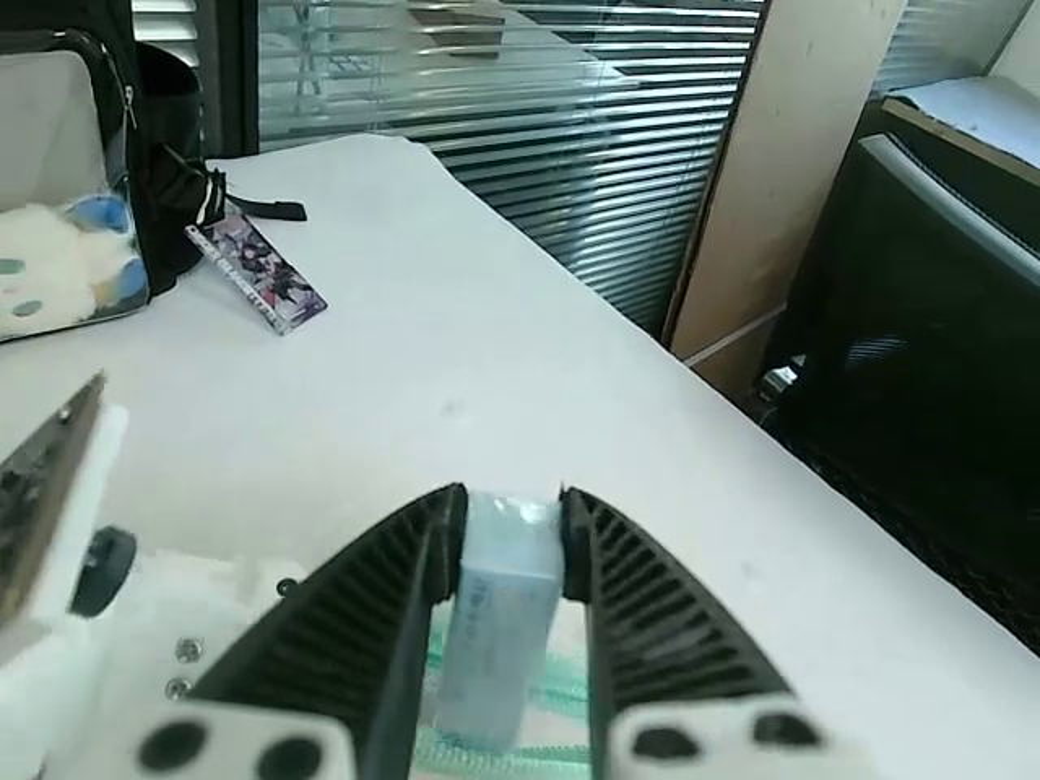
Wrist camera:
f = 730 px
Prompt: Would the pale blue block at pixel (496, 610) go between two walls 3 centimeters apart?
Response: yes

